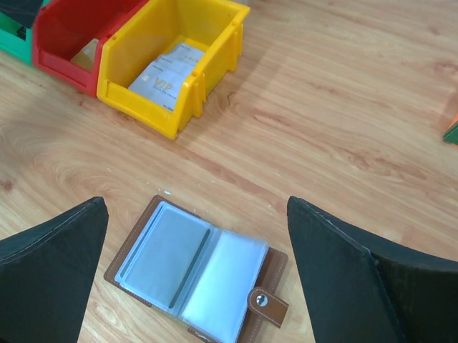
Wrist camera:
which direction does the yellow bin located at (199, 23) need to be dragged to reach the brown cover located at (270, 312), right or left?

right

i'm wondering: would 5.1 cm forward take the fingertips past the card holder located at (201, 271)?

yep

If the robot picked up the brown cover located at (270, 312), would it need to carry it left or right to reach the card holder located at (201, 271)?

left

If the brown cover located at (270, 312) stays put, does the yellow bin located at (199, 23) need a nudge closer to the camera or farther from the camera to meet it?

closer

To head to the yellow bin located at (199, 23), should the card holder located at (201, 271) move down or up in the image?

up

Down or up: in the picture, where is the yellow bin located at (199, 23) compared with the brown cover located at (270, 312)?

up

